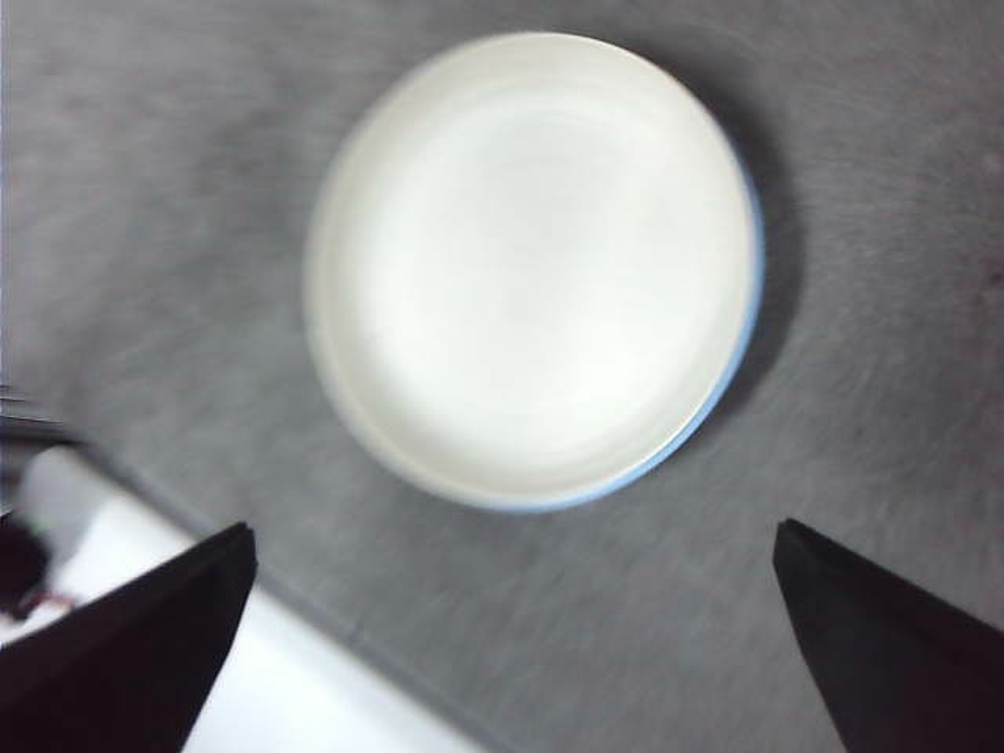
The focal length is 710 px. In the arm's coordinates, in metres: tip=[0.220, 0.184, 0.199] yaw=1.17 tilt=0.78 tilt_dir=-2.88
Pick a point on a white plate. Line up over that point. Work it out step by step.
White plate: at (535, 254)
Going straight down, the gripper lands at: (755, 540)
Error right in the picture ≈ -0.084 m
Error up in the picture ≈ 0.126 m
Picture right, in the arm's axes = (cos(yaw), sin(yaw)) = (cos(1.17), sin(1.17)) = (0.390, 0.921)
Picture up, in the arm's axes = (-sin(yaw), cos(yaw)) = (-0.921, 0.390)
Move = error right * picture right + error up * picture up = -0.084 * (0.390, 0.921) + 0.126 * (-0.921, 0.390) = (-0.149, -0.028) m
New position = tip + move = (0.220, 0.184) + (-0.149, -0.028) = (0.071, 0.156) m
Distance to move = sqrt((-0.149)^2 + (-0.028)^2) = 0.152 m
Lined up before moving (within 0.02 m)? 0.152 >= 0.02, so no
